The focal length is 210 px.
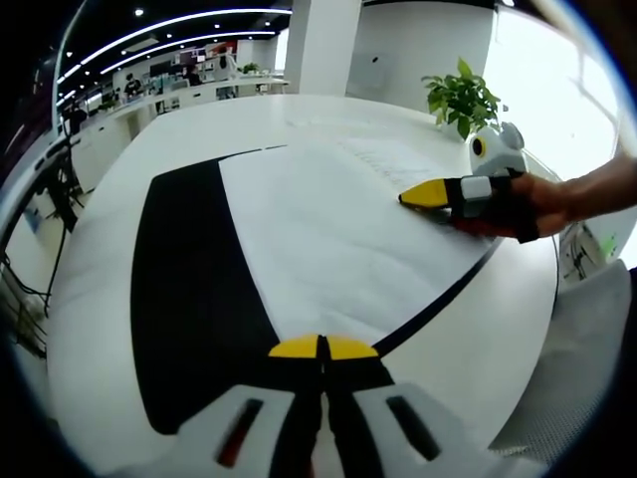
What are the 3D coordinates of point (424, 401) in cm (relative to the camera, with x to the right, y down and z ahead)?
(3.5, 5.4, 4.8)

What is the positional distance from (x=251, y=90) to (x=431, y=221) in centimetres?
508.3

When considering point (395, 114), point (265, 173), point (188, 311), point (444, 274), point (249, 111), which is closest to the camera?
point (188, 311)

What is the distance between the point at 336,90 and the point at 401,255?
3098 millimetres

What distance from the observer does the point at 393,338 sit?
0.126m

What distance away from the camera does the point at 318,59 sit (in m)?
1.954

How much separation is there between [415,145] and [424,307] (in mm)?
441

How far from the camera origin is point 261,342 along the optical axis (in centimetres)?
11.5

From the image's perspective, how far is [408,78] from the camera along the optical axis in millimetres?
2034

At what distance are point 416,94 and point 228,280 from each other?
3034 mm

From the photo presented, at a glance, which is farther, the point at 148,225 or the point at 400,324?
the point at 148,225

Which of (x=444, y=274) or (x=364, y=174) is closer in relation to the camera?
(x=444, y=274)

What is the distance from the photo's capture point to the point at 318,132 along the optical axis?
0.394 metres

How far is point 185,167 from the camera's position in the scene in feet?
0.832

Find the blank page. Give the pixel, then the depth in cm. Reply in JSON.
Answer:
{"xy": [328, 229], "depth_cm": 18.7}

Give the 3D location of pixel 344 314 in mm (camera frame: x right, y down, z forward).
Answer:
(16, 50, 133)

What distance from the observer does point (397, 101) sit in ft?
7.758

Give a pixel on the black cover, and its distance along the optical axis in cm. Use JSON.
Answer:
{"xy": [190, 289], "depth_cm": 13.1}

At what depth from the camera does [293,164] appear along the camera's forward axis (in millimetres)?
268
